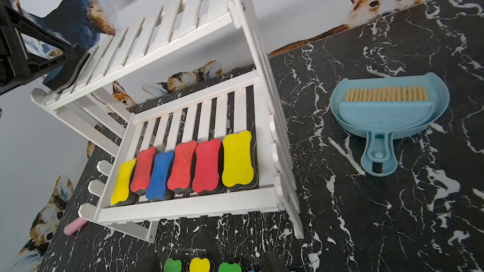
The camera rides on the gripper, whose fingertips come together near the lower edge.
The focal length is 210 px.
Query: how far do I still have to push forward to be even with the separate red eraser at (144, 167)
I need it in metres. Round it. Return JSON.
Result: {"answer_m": 0.21}
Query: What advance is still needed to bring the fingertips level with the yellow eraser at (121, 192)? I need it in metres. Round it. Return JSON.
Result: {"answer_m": 0.19}
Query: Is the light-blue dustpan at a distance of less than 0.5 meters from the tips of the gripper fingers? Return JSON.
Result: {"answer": true}
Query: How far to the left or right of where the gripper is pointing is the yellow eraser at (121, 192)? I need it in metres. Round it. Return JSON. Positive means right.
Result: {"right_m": -0.14}
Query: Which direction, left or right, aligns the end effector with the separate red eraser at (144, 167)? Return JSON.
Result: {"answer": "left"}
